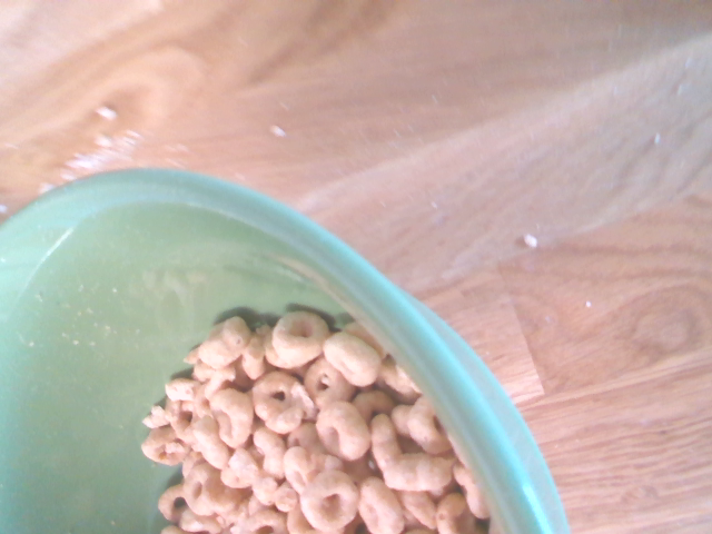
1. What is the distance between the surface at [72, 128] and the counter located at [579, 245], measured point to point? Tell me briefly.
I get 0.21 metres.
2. Looking at this photo, what's the depth of the counter located at [579, 245]? Tell me briefly.
About 0.23 metres from the camera.
3. please estimate depth for the surface at [448, 289]
Tell me briefly.
Approximately 0.24 metres.
4. Does the surface at [625, 38] appear deeper in the image than the surface at [72, 128]? (yes/no)
No
5. Please identify which of the surface at [96, 71] and the surface at [540, 394] is nearest the camera. Tell me briefly.
The surface at [540, 394].
6. What's the distance between the surface at [448, 289] and the surface at [540, 394]? Tell me briefly.
The distance is about 0.05 metres.
